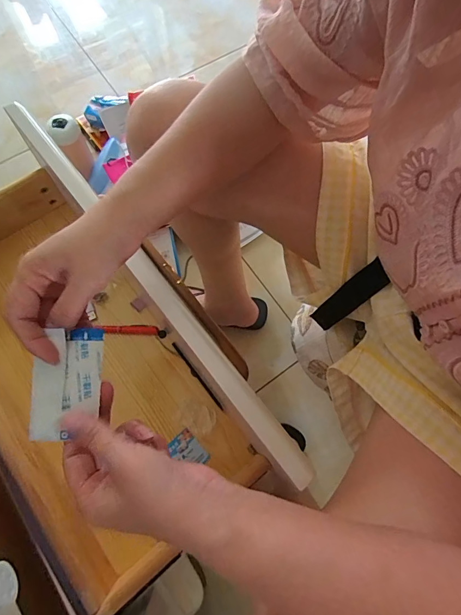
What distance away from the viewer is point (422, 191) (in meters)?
0.262

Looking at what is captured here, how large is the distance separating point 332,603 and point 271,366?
0.560m

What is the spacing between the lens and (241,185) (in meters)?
0.365

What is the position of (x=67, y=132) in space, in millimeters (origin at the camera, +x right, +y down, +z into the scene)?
(-309, -333, 673)

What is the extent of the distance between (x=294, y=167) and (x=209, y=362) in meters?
0.227

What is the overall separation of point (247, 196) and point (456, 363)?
24.8 centimetres

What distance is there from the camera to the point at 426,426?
34.0 centimetres

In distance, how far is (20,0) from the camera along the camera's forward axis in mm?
913

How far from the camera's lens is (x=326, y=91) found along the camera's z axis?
0.281 m

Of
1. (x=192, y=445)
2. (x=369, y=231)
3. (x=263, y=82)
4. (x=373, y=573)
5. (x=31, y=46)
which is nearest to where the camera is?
(x=373, y=573)

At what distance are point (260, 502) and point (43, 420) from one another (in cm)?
17.3

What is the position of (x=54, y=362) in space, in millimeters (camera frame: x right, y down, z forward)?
(-137, 42, 284)

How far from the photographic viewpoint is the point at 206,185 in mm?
331

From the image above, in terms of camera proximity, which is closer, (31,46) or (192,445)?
(192,445)

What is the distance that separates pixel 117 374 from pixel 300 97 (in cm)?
41.5

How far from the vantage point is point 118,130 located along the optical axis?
0.802 m

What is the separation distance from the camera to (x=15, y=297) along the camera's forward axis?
27.3 cm

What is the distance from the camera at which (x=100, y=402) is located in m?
0.291

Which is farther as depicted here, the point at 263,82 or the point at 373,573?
the point at 263,82

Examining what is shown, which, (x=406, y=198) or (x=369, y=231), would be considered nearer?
(x=406, y=198)

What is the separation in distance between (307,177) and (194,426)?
361 mm

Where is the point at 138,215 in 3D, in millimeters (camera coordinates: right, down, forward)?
(-77, -78, 299)

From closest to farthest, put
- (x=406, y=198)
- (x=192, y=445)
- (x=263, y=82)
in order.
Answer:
(x=406, y=198)
(x=263, y=82)
(x=192, y=445)
